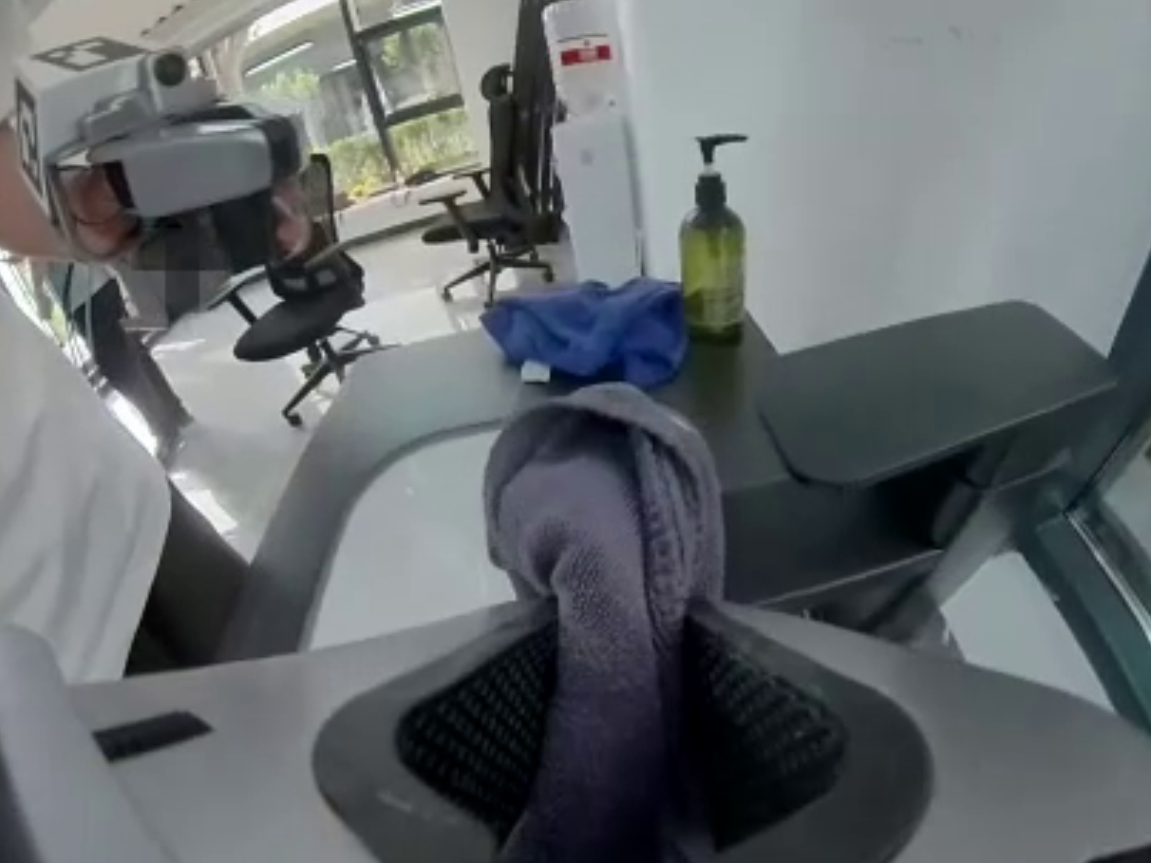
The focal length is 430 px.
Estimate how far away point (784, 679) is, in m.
0.064
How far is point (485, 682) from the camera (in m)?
0.070
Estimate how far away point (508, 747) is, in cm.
7.7
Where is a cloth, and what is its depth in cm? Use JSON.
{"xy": [588, 328], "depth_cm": 39.0}
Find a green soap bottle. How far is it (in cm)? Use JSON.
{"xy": [713, 243], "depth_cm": 35.3}
